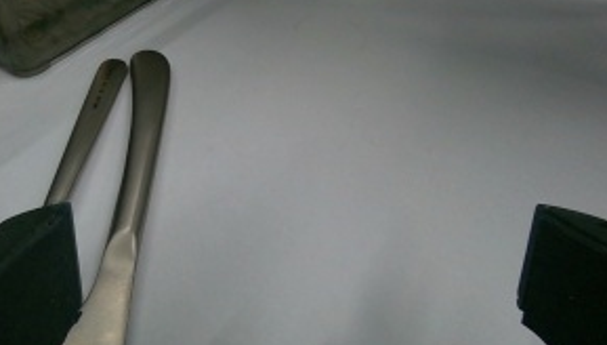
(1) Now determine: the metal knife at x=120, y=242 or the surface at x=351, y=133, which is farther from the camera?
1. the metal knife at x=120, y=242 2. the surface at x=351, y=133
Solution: 2.
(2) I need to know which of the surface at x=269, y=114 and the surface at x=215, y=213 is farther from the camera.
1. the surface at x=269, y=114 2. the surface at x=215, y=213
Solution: 1.
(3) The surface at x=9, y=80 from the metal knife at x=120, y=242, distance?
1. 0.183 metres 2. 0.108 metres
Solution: 2.
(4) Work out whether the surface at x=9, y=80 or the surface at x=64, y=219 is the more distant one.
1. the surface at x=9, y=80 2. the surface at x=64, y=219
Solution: 1.
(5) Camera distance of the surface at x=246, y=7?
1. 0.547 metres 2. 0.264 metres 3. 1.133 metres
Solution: 2.
